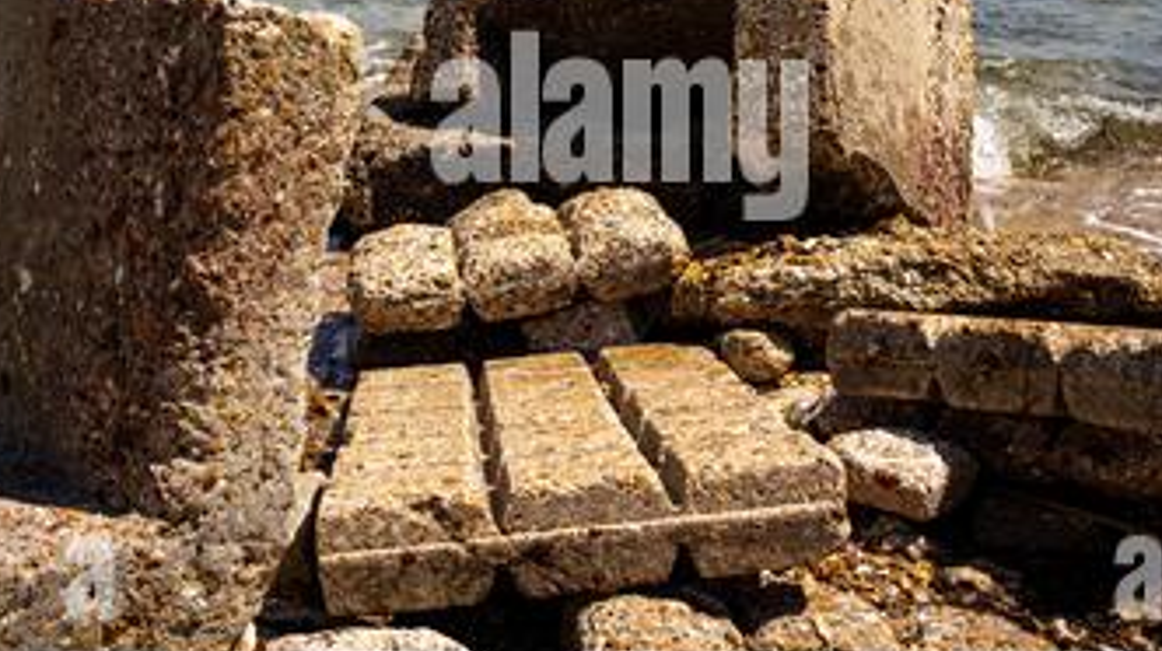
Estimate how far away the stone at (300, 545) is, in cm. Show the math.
Endpoints: (303, 473), (294, 616)
Real size: about 29.7 cm
Size in pixels = sqrt((303 - 294)^2 + (616 - 473)^2) = 143 px
Focal length: about 1330 px
Distance from the camera = focal length * real size / size in pixels = 1330 * 29.7 / 143 = 276.2 cm
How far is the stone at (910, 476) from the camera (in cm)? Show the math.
Endpoints: (826, 443), (971, 486)
Real size: about 38.1 cm
Size in pixels = sqrt((971 - 826)^2 + (486 - 443)^2) = 151 px
Distance from the camera = focal length * real size / size in pixels = 1330 * 38.1 / 151 = 335.6 cm
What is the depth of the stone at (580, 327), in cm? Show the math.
Endpoints: (523, 338), (632, 318)
Real size: about 33.9 cm
Size in pixels = sqrt((632 - 523)^2 + (338 - 318)^2) = 111 px
Distance from the camera = focal length * real size / size in pixels = 1330 * 33.9 / 111 = 406.2 cm
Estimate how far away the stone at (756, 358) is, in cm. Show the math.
Endpoints: (719, 356), (795, 356)
Real size: about 22.7 cm
Size in pixels = 795 - 719 = 76 px
Distance from the camera = focal length * real size / size in pixels = 1330 * 22.7 / 76 = 397.2 cm
